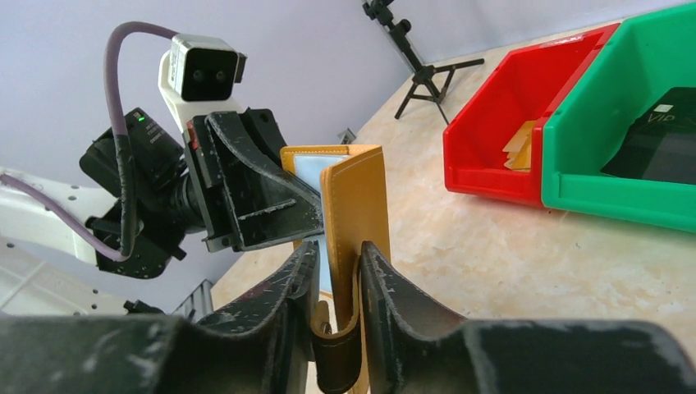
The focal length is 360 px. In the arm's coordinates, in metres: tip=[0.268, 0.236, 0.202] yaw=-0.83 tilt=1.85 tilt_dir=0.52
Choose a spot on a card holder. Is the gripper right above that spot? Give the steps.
Card holder: at (351, 184)
Spot straight below the gripper: below the image
Gap right in the image ≈ 0.021 m
Gap up in the image ≈ 0.005 m
Image right, in the arm's axes = (cos(yaw), sin(yaw)) = (cos(-0.83), sin(-0.83)) = (0.675, -0.738)
Image up, in the arm's axes = (-sin(yaw), cos(yaw)) = (0.738, 0.675)
Move = gap right · image right + gap up · image up = 0.021 · (0.675, -0.738) + 0.005 · (0.738, 0.675) = (0.018, -0.012) m
Goal = tip + move = (0.268, 0.236) + (0.018, -0.012) = (0.286, 0.224) m
Length of the move = √(0.018² + (-0.012)²) = 0.022 m
Lined up (within 0.02 m)? 0.022 ≥ 0.02, so no
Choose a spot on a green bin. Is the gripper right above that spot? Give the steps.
Green bin: at (643, 63)
Spot straight below the gripper: below the image
Gap right in the image ≈ 0.246 m
Gap up in the image ≈ 0.220 m
Image right, in the arm's axes = (cos(yaw), sin(yaw)) = (cos(-0.83), sin(-0.83)) = (0.675, -0.738)
Image up, in the arm's axes = (-sin(yaw), cos(yaw)) = (0.738, 0.675)
Move = gap right · image right + gap up · image up = 0.246 · (0.675, -0.738) + 0.220 · (0.738, 0.675) = (0.328, -0.033) m
Goal = tip + move = (0.268, 0.236) + (0.328, -0.033) = (0.596, 0.203) m
Length of the move = √(0.328² + (-0.033)²) = 0.330 m
Lined up (within 0.02 m)? 0.330 ≥ 0.02, so no
